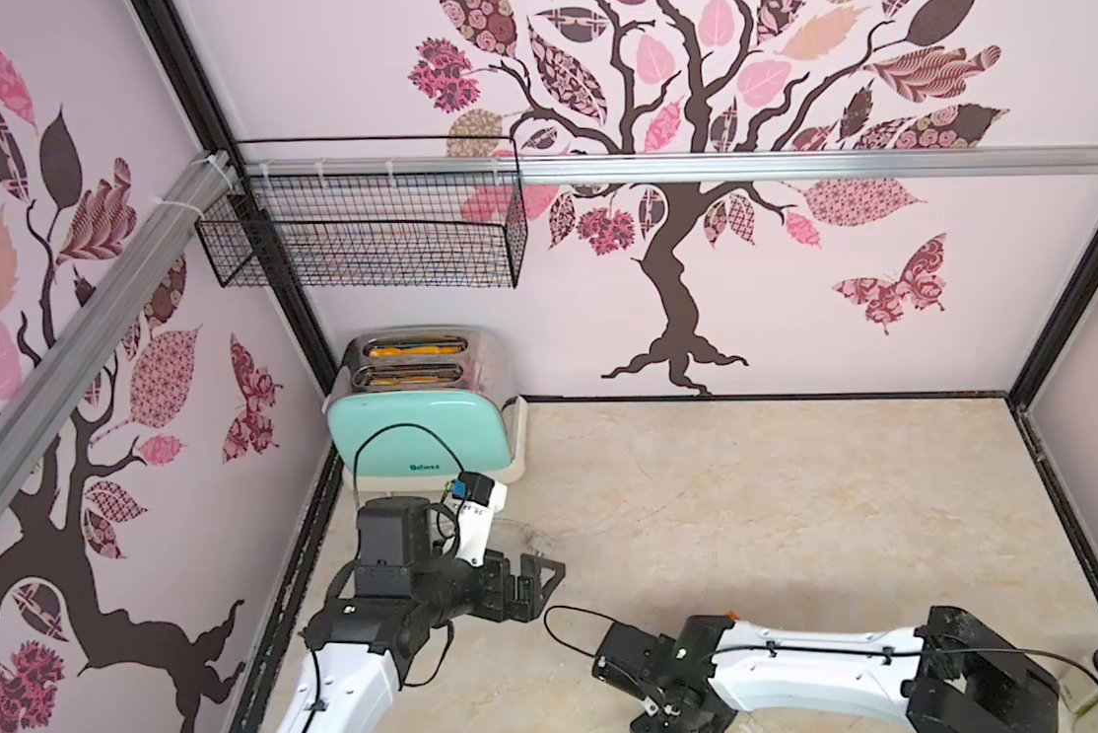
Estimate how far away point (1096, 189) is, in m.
1.001
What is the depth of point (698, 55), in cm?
85.9
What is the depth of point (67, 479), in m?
0.690
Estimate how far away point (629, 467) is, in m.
1.151
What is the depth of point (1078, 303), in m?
1.094
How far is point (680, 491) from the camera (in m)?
1.111
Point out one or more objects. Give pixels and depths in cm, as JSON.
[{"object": "black wire basket", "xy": [450, 206], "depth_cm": 95.0}]
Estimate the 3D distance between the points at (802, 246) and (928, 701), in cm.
76.7
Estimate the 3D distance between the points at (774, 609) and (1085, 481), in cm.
55.5
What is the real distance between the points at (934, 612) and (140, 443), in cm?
82.6
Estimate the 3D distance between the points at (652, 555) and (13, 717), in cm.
70.7
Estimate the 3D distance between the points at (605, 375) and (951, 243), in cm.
58.1
